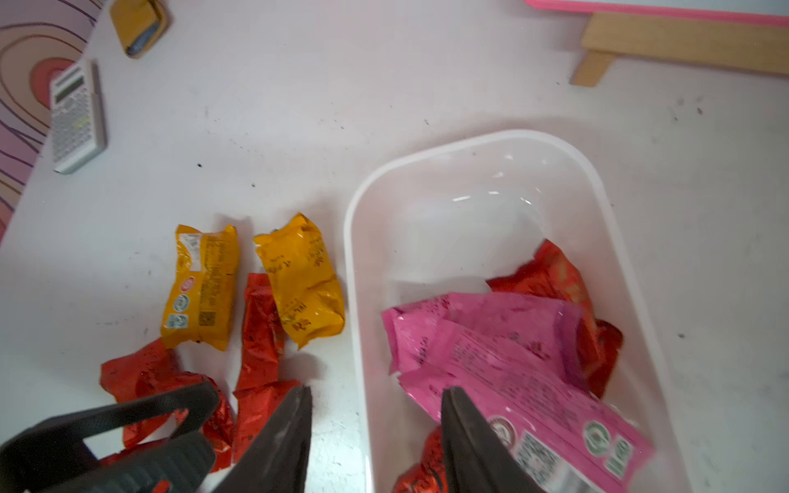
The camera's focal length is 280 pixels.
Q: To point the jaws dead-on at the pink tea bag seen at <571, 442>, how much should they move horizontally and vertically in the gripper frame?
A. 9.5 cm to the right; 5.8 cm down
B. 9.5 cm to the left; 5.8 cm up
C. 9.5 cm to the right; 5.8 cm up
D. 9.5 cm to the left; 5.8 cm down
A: A.
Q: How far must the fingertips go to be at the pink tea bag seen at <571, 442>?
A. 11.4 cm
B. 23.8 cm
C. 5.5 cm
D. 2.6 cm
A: A.
